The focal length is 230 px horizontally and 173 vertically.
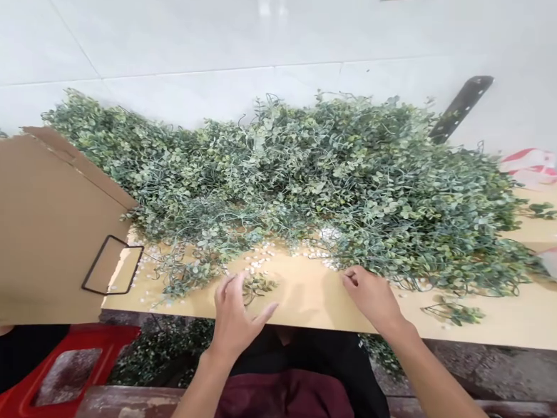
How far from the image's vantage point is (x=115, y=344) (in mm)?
884

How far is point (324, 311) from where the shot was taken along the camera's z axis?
44.1 centimetres

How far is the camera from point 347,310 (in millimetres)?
449

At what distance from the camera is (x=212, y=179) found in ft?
2.032

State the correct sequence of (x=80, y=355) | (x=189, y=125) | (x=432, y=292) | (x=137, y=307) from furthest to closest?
(x=80, y=355) > (x=189, y=125) > (x=432, y=292) > (x=137, y=307)

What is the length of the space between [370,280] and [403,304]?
0.115 metres

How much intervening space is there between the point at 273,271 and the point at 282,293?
61mm

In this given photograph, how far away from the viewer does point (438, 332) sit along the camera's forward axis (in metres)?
0.429

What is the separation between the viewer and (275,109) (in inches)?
21.49

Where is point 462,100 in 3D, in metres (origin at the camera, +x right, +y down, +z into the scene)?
(0.432, -0.344, 0.601)

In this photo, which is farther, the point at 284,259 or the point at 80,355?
the point at 80,355

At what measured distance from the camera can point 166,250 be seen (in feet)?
1.721

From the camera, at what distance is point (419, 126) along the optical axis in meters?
0.500

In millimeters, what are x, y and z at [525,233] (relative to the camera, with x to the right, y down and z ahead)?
(538, 72, 573)

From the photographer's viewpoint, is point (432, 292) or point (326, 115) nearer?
point (432, 292)

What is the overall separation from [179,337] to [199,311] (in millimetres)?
841

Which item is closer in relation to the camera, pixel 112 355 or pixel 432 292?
pixel 432 292

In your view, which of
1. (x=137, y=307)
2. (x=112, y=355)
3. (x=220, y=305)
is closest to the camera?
(x=220, y=305)

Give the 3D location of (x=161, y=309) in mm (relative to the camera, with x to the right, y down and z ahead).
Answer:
(-238, 271, 430)

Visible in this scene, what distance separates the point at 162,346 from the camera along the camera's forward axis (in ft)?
3.144

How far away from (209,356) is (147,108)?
31.46 inches

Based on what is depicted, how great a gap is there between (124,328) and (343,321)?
3.792 feet

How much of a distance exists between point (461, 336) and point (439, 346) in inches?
35.56
